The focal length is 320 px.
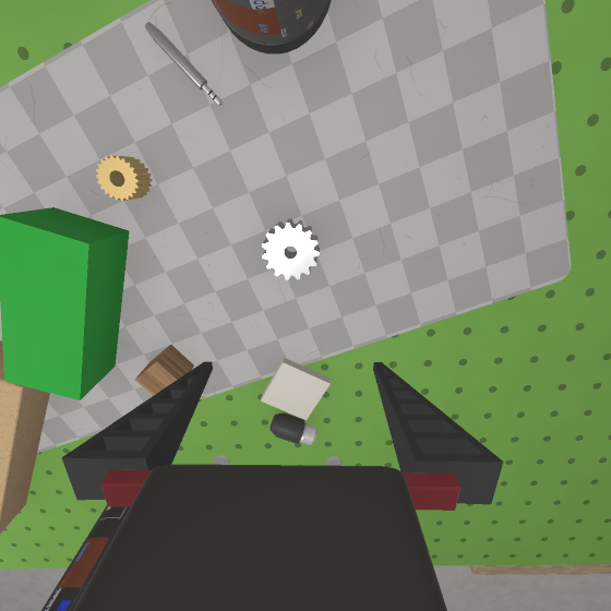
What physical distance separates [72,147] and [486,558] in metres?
0.562

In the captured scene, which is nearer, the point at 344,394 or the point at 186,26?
the point at 186,26

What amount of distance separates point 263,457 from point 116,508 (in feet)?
0.503

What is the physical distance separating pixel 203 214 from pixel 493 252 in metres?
0.213

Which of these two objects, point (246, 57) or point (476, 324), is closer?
point (246, 57)

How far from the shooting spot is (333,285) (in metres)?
0.249

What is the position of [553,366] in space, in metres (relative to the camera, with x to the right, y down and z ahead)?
(0.210, 0.051, 0.273)

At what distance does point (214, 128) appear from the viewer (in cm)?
21.0

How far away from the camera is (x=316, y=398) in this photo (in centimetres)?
28.2

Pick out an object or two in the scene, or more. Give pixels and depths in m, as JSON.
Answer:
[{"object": "plug", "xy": [292, 429], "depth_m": 0.282}, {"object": "block", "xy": [164, 370], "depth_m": 0.251}, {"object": "gear", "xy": [289, 259], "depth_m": 0.222}, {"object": "tile", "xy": [295, 388], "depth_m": 0.278}]

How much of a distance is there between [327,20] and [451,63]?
3.05 inches

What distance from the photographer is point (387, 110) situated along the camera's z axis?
0.204 metres

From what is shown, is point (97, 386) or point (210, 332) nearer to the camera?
point (210, 332)

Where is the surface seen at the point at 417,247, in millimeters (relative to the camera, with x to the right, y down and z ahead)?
(82, -43, 236)

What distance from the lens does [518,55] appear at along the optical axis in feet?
0.627

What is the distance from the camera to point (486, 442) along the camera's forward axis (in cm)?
30.6

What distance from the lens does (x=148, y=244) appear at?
0.241 m

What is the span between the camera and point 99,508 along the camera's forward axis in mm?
358
